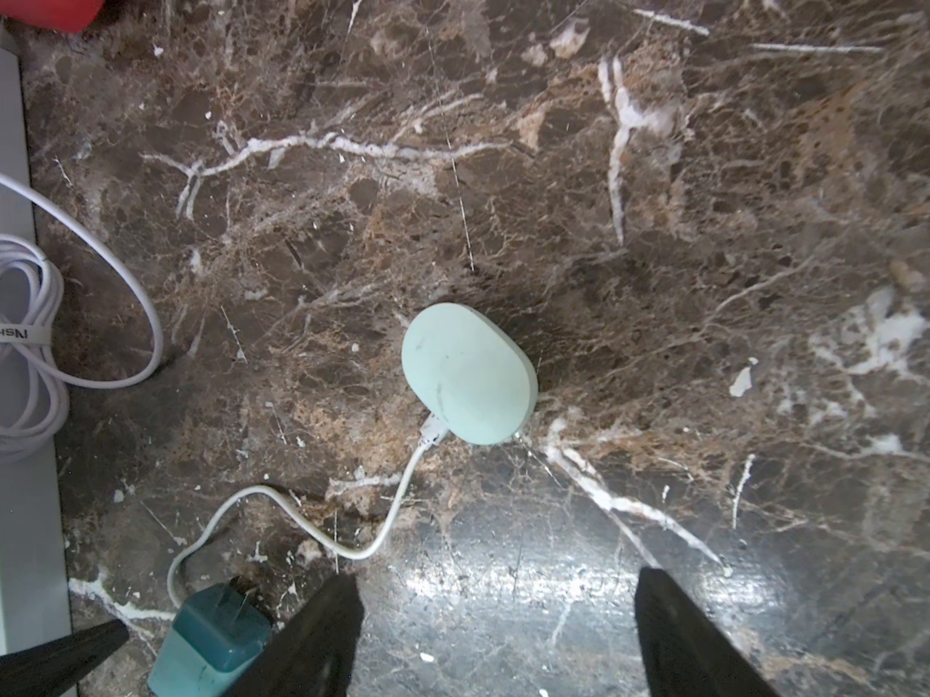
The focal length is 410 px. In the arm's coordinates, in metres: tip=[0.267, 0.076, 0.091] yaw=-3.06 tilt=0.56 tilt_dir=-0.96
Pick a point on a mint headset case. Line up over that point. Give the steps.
Mint headset case: pixel (469, 372)
Going straight down, the gripper lands at: (557, 491)
Error right in the image ≈ -0.031 m
Error up in the image ≈ 0.048 m
Image right, in the arm's axes = (cos(yaw), sin(yaw)) = (cos(-3.06), sin(-3.06)) = (-0.997, -0.082)
Image up, in the arm's axes = (-sin(yaw), cos(yaw)) = (0.082, -0.997)
Move = error right × image right + error up × image up = -0.031 × (-0.997, -0.082) + 0.048 × (0.082, -0.997) = (0.035, -0.045) m
Target = tip + move = (0.267, 0.076) + (0.035, -0.045) = (0.302, 0.031) m
Distance to move = √(0.035² + (-0.045)²) = 0.057 m
Already lined up (within 0.02 m)? 0.057 ≥ 0.02, so no
